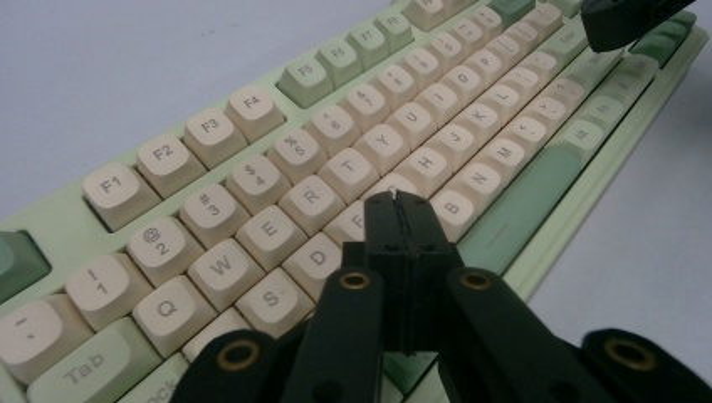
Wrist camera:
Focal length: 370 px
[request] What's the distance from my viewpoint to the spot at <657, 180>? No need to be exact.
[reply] 183 millimeters
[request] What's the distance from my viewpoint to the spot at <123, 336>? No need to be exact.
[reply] 101 millimeters
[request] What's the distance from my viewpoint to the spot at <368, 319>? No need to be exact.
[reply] 61 millimeters
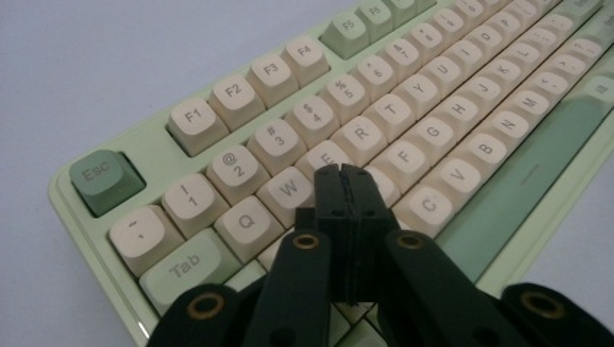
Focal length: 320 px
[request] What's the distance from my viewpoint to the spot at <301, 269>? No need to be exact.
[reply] 61 millimeters
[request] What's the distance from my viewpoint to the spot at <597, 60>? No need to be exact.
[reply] 162 millimeters
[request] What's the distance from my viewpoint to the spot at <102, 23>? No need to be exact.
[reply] 208 millimeters
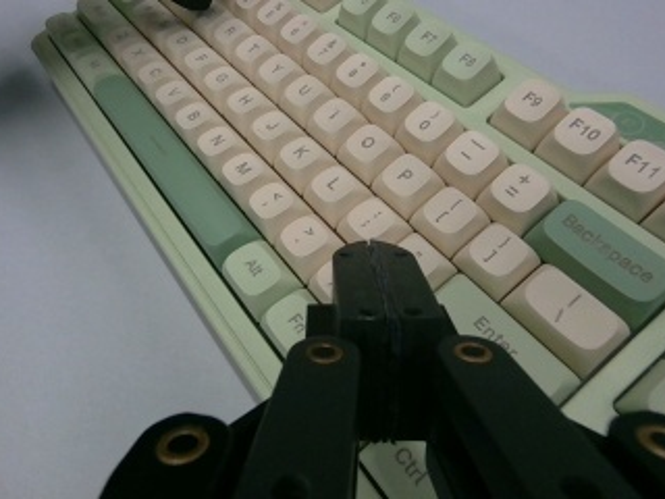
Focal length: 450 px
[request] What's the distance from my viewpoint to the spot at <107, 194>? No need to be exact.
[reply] 204 millimeters
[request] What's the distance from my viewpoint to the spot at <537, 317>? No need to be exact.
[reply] 118 millimeters
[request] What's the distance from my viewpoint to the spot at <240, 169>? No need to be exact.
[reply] 160 millimeters
